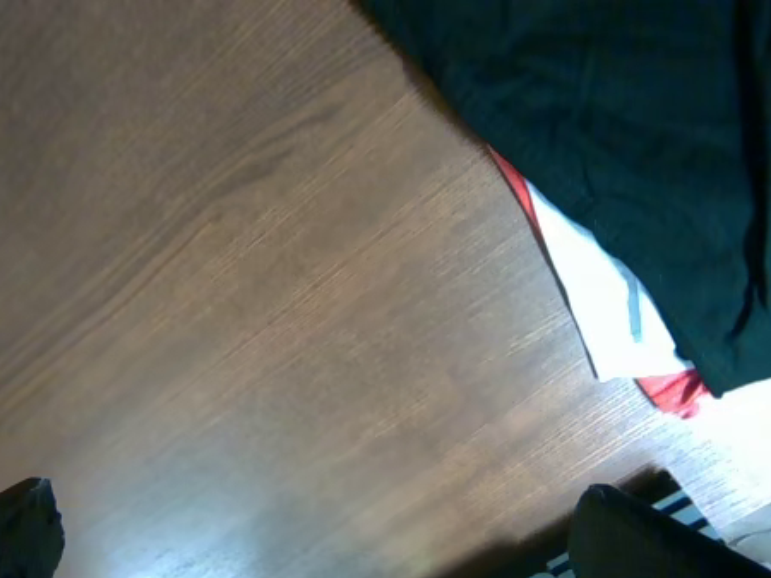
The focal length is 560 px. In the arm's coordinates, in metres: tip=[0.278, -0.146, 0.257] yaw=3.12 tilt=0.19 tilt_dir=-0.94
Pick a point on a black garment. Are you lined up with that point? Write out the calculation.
Black garment: pixel (672, 110)
Going straight down, the gripper lands at: (367, 245)
Gap right in the picture ≈ 0.157 m
Gap up in the picture ≈ 0.080 m
Picture right, in the arm's axes = (cos(yaw), sin(yaw)) = (cos(3.12), sin(3.12)) = (-1.000, 0.022)
Picture up, in the arm's axes = (-sin(yaw), cos(yaw)) = (-0.022, -1.000)
Move = gap right * picture right + gap up * picture up = 0.157 * (-1.000, 0.022) + 0.080 * (-0.022, -1.000) = (-0.159, -0.077) m
Goal = tip + move = (0.278, -0.146) + (-0.159, -0.077) = (0.119, -0.223) m
Length of the move = sqrt((-0.159)^2 + (-0.077)^2) = 0.177 m
Lined up (within 0.02 m)? 0.177 >= 0.02, so no
